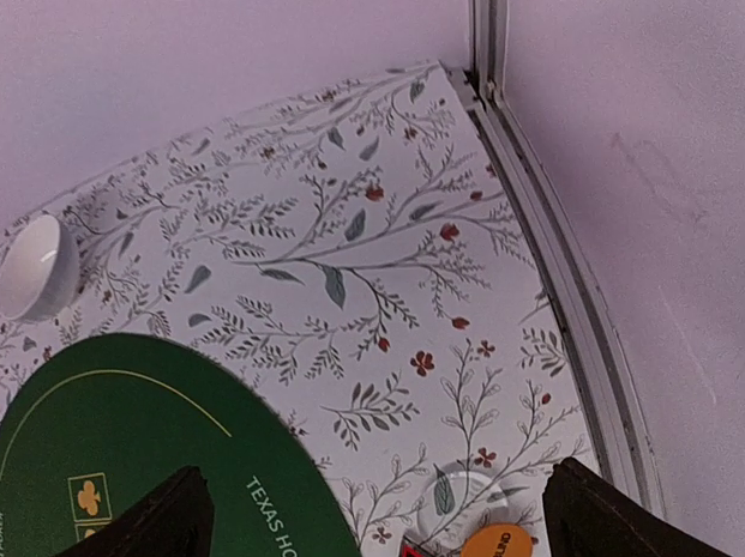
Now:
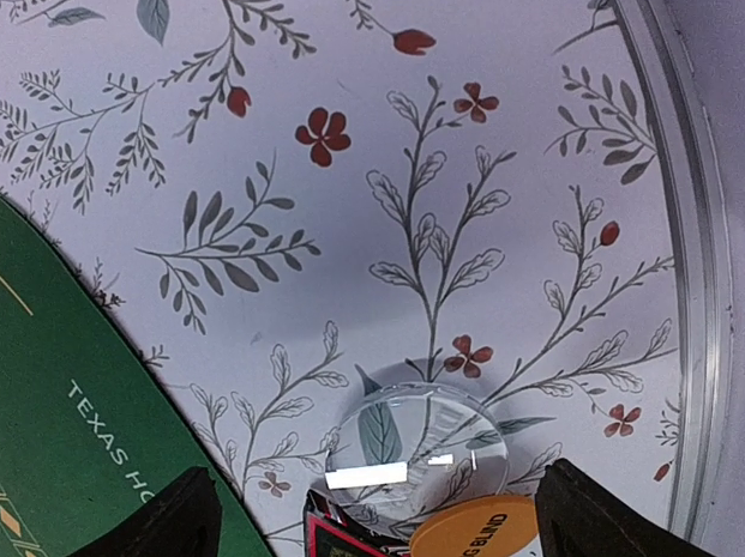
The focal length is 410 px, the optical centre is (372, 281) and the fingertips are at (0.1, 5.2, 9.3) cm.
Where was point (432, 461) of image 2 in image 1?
[470, 510]
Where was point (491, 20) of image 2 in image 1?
[492, 311]
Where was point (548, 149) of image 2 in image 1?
[516, 365]
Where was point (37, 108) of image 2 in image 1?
[253, 321]
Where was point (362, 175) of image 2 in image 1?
[439, 380]
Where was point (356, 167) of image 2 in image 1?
[436, 376]
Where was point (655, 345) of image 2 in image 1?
[577, 447]
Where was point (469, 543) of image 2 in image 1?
out of view
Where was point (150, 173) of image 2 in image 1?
[334, 371]
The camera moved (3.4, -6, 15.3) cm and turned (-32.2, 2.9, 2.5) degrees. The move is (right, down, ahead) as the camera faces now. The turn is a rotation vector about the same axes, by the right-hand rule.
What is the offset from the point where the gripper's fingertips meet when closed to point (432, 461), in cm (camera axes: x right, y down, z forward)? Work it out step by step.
Same point in image 1: (470, 510)
Lens distortion: too large to triangulate
Depth by eye ≈ 12.7 cm
Right of the camera ≈ 2.0 cm
Down from the camera ≈ 6.0 cm
Offset = (right, down, depth) - fingertips = (2.0, 6.0, 12.7) - (0.1, 5.2, 9.3) = (1.9, 0.8, 3.4) cm
Is that point where the fingertips would close? no
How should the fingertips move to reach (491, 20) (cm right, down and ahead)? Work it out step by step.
Same point in image 1: (492, 311)
Lens distortion: too large to triangulate
Depth by eye ≈ 10.2 cm
Right of the camera ≈ 3.5 cm
Down from the camera ≈ -7.8 cm
Offset = (right, down, depth) - fingertips = (3.5, -7.8, 10.2) - (0.1, 5.2, 9.3) = (3.4, -13.0, 0.9) cm
Is that point where the fingertips would close? no
